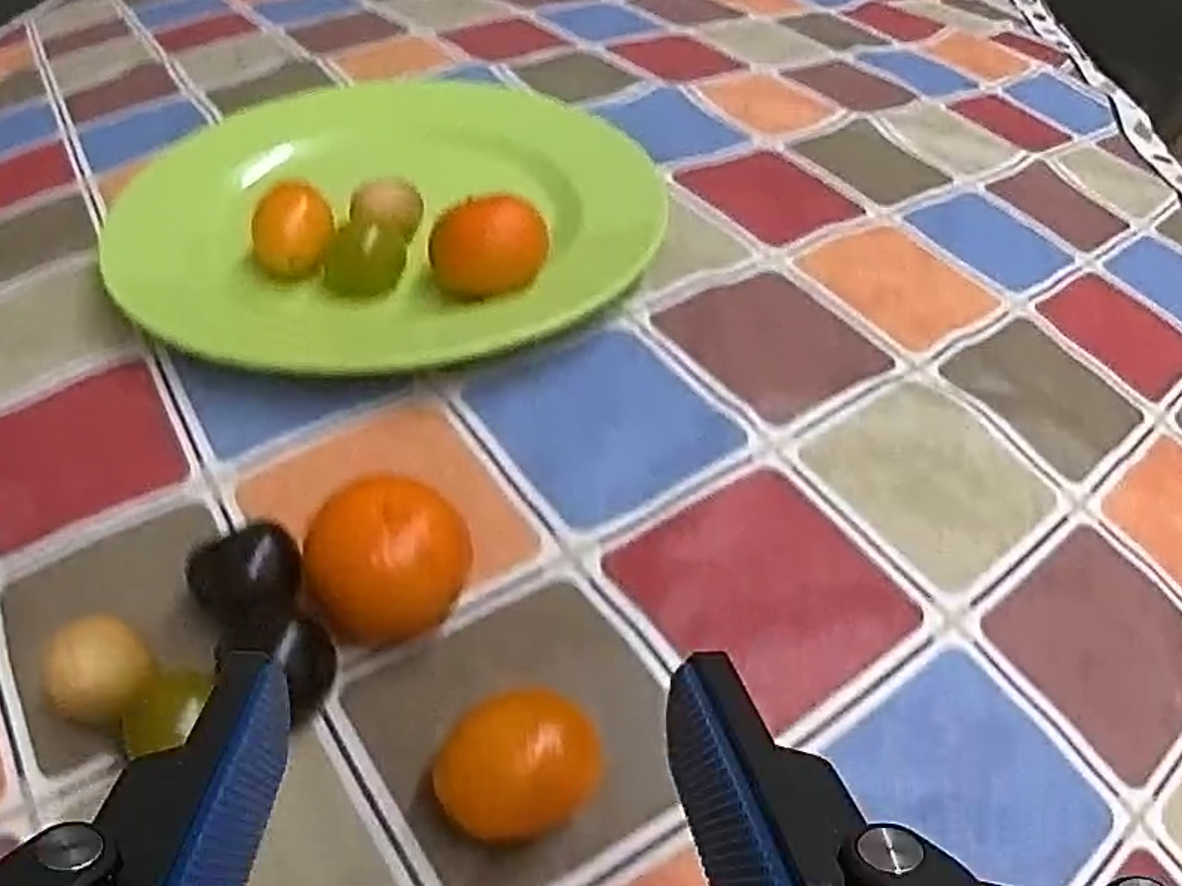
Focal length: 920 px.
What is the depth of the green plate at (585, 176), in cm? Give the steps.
Physical size ≈ 21.8 cm
Opposite edges: (97, 253), (669, 205)
Size in pixels = √((669 − 97)² + (253 − 205)²) = 574 px
Distance from the camera = focal length × physical size ÷ size in pixels = 920 × 21.8 ÷ 574 = 34.9 cm
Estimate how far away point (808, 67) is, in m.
0.505
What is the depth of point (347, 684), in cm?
21.3
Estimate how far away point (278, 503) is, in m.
0.256
